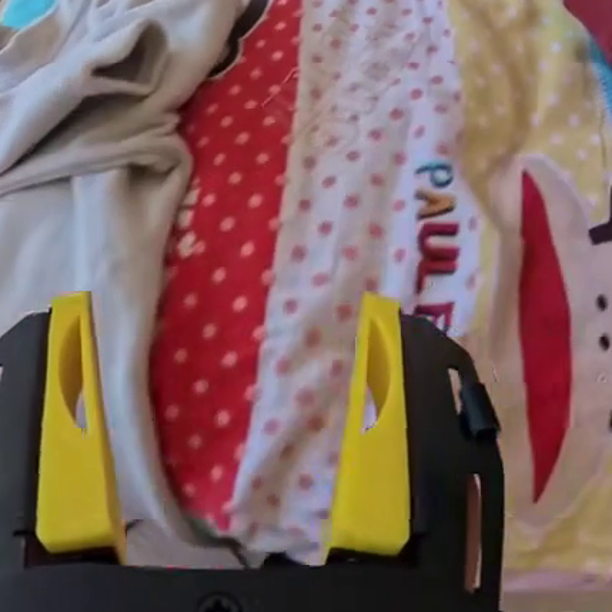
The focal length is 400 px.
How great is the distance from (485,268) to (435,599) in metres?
0.17

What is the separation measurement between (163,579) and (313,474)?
14.9 centimetres

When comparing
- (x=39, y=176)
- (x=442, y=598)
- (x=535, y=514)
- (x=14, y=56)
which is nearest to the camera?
(x=442, y=598)

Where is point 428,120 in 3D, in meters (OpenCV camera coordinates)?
(0.074, -0.105, 0.216)

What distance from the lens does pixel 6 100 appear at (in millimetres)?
271

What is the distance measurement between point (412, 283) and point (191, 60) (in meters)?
0.20

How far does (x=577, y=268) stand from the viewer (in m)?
0.19

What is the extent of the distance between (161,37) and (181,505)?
11.71 inches

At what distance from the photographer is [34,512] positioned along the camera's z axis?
0.176 ft

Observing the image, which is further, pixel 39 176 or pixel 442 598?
pixel 39 176

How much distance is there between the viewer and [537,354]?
0.604 feet

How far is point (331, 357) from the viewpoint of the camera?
19.5cm

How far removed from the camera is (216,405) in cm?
19.8

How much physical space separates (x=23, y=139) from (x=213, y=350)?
194mm

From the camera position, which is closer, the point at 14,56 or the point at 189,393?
the point at 189,393

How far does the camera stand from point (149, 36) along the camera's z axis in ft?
0.72

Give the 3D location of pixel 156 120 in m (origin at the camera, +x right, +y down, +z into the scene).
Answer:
(-0.089, -0.116, 0.220)

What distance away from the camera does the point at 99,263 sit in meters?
0.19

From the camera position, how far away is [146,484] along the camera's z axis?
18.6cm

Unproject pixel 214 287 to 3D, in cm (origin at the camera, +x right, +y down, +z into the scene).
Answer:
(-4.9, -1.0, 21.0)

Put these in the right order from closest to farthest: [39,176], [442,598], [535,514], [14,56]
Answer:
1. [442,598]
2. [535,514]
3. [39,176]
4. [14,56]

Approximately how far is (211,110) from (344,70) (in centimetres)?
9.3
